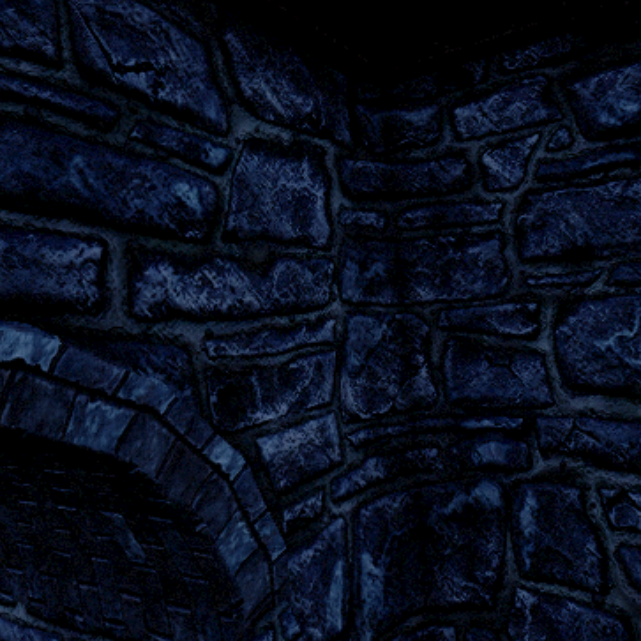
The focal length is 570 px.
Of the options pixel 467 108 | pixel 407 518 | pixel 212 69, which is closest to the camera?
pixel 212 69

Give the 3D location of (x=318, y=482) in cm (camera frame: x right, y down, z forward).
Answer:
(2, 86, 319)

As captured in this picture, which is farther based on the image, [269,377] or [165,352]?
[269,377]

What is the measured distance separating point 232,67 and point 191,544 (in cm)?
218

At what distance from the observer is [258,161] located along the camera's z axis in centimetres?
292

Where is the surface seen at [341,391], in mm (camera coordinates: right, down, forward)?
(144, 398, 3386)

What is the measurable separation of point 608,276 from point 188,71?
96.9 inches

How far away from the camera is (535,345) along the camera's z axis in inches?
131

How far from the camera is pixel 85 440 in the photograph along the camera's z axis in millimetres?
2091

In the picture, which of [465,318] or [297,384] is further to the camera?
[465,318]

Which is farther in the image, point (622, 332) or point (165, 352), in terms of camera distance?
point (622, 332)

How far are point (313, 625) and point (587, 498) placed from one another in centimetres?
165

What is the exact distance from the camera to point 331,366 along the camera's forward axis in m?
3.32

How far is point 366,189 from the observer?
365 cm

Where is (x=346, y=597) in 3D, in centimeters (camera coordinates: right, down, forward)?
(18, 152, 333)

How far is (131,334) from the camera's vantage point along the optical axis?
2.34m

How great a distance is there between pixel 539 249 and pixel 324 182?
137cm

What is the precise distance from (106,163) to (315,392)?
1.57m

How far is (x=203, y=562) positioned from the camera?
259 centimetres

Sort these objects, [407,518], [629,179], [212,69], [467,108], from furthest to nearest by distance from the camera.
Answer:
1. [407,518]
2. [467,108]
3. [629,179]
4. [212,69]

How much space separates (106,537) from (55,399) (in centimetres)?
121

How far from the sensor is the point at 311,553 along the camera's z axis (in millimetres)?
3116

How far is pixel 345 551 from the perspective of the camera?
3340 mm
